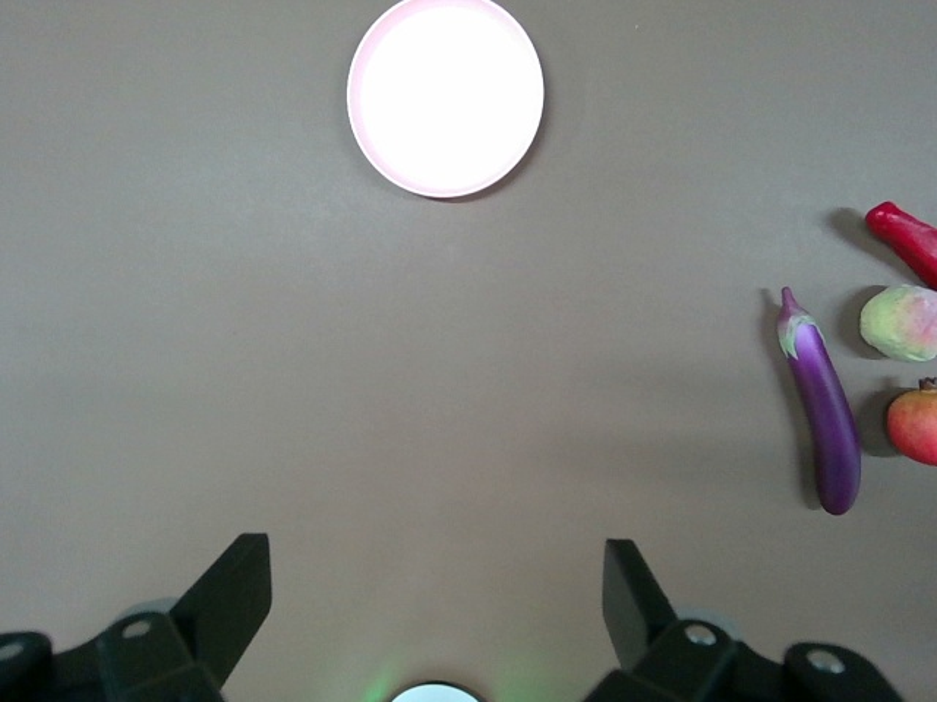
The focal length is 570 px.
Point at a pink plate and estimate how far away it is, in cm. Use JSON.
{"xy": [447, 98], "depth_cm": 58.3}
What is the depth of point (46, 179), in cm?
63.3
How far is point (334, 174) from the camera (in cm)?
61.0
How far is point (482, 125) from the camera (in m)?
0.584
